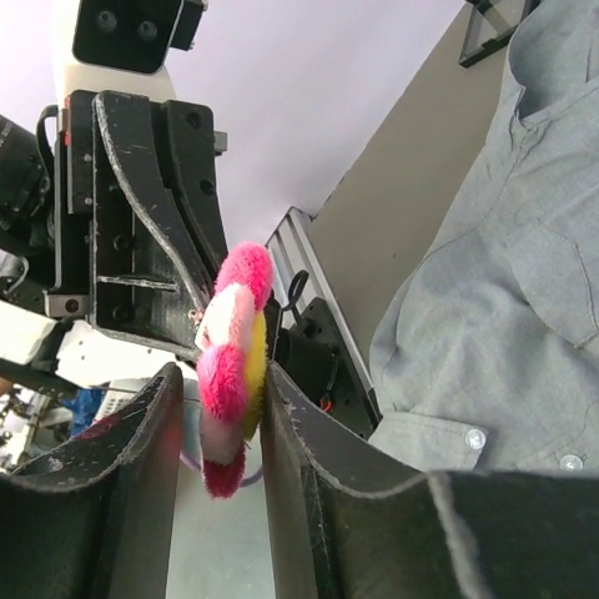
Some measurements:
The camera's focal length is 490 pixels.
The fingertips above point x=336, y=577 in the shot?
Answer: Yes.
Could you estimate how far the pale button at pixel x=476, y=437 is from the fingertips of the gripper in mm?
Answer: The distance from the fingertips to the pale button at pixel x=476, y=437 is 223 mm.
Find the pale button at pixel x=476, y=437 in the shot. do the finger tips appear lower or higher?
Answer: In the shot, the finger tips appear higher than the pale button at pixel x=476, y=437.
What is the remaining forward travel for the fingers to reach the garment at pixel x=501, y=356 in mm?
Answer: The gripper's remaining advance to be level with the garment at pixel x=501, y=356 is 90 mm.
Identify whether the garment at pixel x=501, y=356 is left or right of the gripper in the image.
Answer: The garment at pixel x=501, y=356 lies to the gripper's right.
